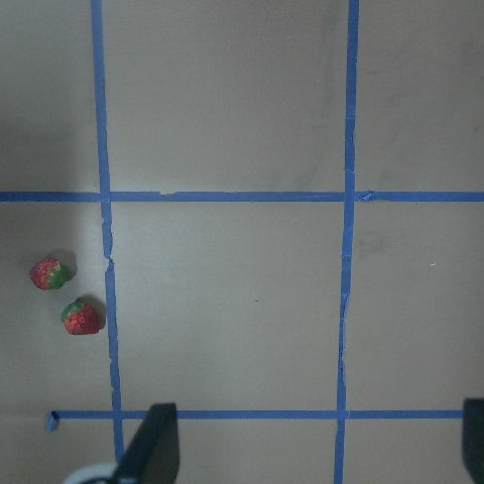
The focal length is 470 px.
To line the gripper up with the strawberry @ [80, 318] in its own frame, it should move 0.214m left and 0.046m down.
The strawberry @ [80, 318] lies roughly 0.367m from the fingertips.
